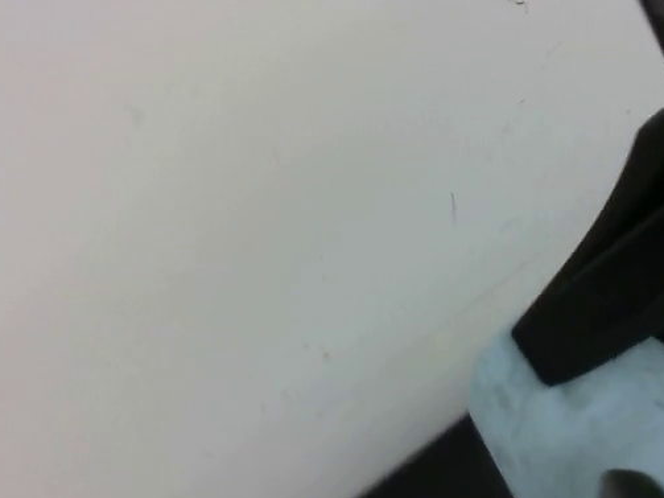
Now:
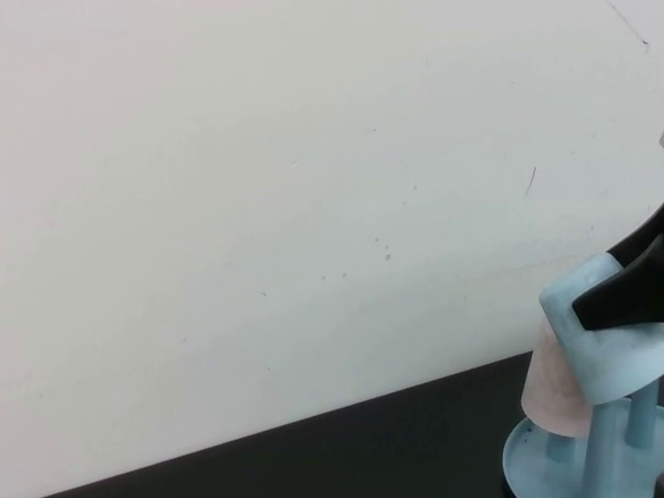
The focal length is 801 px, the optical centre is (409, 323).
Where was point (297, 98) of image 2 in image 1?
[157, 273]
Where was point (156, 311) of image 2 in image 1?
out of view
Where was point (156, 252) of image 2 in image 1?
[79, 497]
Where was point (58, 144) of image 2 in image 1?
out of view
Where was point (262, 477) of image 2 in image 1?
out of view
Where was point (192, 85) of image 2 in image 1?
[29, 321]
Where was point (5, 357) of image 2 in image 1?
out of view
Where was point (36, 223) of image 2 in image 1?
out of view
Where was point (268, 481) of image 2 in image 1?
out of view
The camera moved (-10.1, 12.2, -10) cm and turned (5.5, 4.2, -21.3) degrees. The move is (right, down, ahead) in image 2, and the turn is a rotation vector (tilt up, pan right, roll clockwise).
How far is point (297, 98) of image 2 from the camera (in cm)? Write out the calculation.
Match in image 1: (157, 273)
Lens distortion: small
Without the rotation = (157, 273) rotated by (-5.5, -4.2, 21.3) degrees = (116, 247)
Parallax in x = 116 - 297 = -181 px
Pixels from centre = 116 - 409 = -293 px
Depth = (focal length × move right - pixels from centre × move ahead) / parallax = (801 × (-10.1) - (-293) × (-10)) / (-181) = (-8090.1 - 2930) / (-181) = -11020.1 / (-181) = 60.9 cm
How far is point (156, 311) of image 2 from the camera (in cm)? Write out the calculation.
Match in image 1: out of view, so can't triangulate
Depth by eye ≈ 62.6 cm
